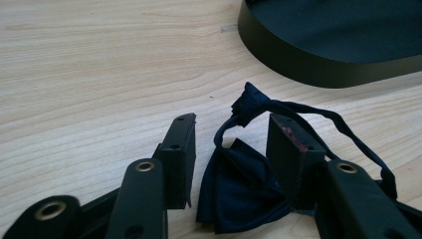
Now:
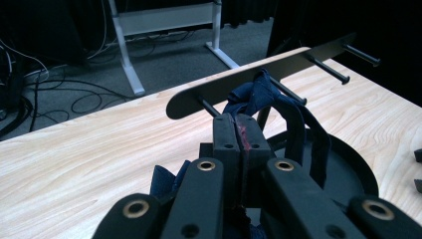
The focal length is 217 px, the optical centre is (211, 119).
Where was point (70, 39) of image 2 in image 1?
out of view
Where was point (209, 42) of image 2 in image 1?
out of view
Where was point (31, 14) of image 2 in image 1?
out of view
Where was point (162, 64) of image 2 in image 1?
out of view
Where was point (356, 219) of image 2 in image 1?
on the gripper
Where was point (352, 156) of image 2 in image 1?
out of view
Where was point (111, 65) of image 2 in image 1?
out of view
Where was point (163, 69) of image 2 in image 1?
out of view
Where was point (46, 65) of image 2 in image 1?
out of view
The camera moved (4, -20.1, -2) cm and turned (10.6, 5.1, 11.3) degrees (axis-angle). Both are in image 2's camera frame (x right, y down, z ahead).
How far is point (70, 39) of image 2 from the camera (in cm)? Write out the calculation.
Same point in image 1: out of view, so can't triangulate
Depth ~ 124.1 cm
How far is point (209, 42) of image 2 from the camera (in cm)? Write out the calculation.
Same point in image 1: out of view, so can't triangulate
Depth ~ 189.2 cm
